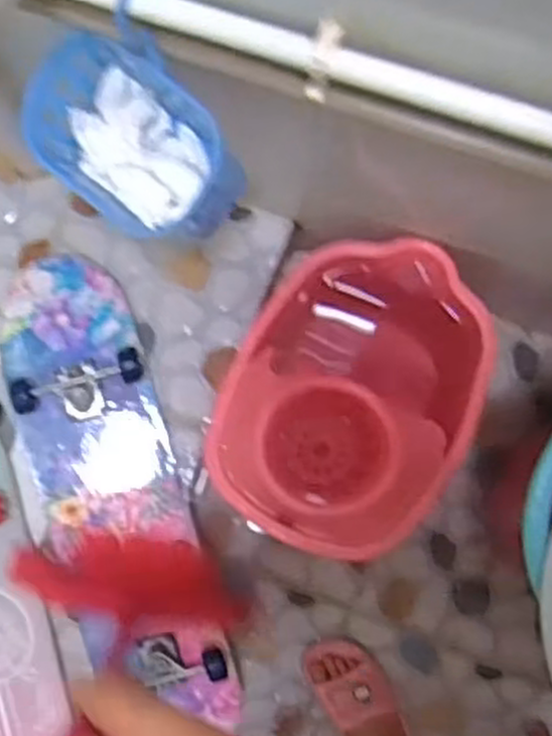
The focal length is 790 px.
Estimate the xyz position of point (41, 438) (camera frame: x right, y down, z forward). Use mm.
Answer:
(-319, 95, 1045)

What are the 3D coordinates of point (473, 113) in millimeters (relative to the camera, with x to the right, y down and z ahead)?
(141, -183, 684)

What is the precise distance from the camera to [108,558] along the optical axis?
1061 millimetres

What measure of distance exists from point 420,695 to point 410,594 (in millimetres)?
162

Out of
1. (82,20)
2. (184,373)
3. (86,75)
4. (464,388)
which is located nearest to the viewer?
(82,20)

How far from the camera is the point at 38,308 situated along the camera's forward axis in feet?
3.56

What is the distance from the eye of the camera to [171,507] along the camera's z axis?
1.08 meters

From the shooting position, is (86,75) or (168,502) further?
(168,502)

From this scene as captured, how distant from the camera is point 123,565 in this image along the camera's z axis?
106.6 centimetres

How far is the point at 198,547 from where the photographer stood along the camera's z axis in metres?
1.09

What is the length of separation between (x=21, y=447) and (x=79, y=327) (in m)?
0.18

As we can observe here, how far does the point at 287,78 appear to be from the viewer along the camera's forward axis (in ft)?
2.28

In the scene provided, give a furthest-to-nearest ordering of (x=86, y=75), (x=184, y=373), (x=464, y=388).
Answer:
(x=184, y=373)
(x=464, y=388)
(x=86, y=75)

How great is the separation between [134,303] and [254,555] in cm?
42.2

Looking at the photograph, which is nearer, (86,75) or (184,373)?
(86,75)

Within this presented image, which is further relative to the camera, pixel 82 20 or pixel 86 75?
pixel 86 75

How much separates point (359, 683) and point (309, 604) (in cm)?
14.1

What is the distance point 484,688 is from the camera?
1.23 meters

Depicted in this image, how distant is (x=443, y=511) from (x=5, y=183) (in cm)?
83.3

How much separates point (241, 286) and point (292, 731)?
0.69m

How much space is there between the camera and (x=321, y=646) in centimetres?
120.0

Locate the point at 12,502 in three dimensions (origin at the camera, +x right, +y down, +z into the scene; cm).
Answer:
(-37.5, 19.0, 107.1)

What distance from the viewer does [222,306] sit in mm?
1166
